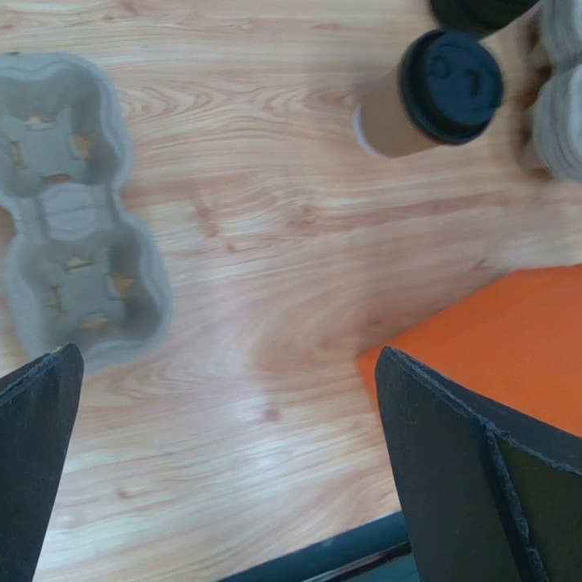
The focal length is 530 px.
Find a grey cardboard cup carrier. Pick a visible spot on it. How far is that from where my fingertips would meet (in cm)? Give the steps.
Where the fingertips would meet: pixel (228, 363), depth ≈ 14.9 cm
Grey cardboard cup carrier: pixel (46, 140), depth ≈ 38.6 cm
Forward = object depth − fingertip depth = 38.6 − 14.9 = 23.7 cm
Right of the fingertips ≈ -13.6 cm
Down from the fingertips ≈ -13.4 cm
Straight-line distance = √(forward² + right² + down²) = √(23.7² + (-13.6)² + (-13.4)²) = 30.4 cm
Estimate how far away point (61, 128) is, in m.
0.391
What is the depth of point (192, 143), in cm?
42.6
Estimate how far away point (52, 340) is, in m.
0.359
